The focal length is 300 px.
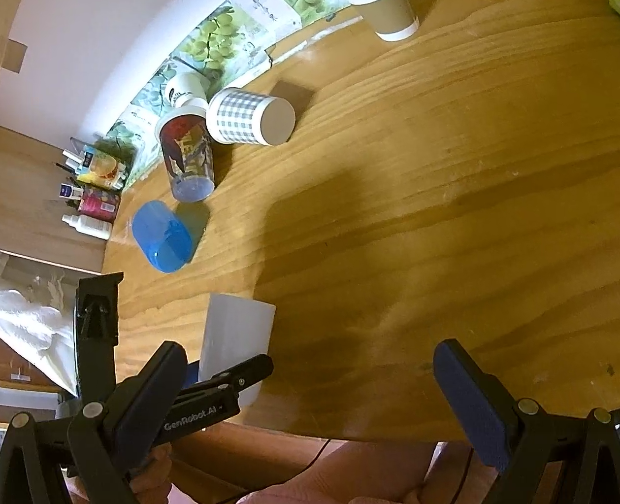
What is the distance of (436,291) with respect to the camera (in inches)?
7.75

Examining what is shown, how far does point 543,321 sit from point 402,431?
12.4 centimetres

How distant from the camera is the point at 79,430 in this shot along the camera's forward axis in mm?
51

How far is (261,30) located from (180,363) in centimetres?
50.2

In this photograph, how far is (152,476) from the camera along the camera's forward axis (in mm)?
140

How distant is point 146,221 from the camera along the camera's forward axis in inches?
14.28

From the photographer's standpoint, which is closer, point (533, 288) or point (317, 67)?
point (533, 288)

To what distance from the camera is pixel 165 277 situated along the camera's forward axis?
40.9 centimetres

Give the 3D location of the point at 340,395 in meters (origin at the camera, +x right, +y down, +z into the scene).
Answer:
(0.024, 0.112, 0.219)

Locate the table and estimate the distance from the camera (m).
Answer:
[454,204], 0.202 m

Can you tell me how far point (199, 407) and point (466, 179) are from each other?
233mm

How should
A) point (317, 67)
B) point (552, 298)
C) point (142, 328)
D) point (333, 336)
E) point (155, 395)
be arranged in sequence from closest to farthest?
point (155, 395) → point (552, 298) → point (333, 336) → point (317, 67) → point (142, 328)

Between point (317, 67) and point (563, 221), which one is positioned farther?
point (317, 67)

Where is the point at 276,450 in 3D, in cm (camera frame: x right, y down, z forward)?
(-14.0, 80.9, 105.0)

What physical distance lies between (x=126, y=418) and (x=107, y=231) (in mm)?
716

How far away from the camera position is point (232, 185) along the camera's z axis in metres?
0.356

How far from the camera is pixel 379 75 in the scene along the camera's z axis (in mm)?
267

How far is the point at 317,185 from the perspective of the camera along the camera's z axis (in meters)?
0.279
